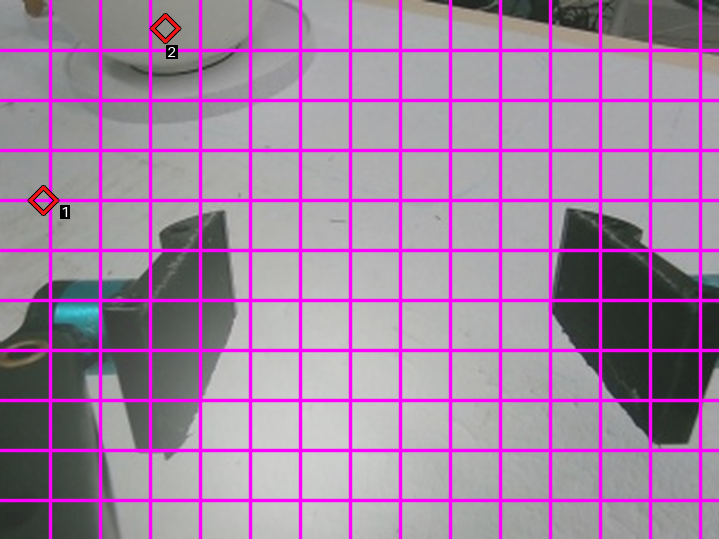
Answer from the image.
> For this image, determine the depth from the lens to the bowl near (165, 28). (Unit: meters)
0.260 m
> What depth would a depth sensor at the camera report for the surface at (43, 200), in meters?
0.243 m
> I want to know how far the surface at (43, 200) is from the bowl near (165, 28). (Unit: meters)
0.111 m
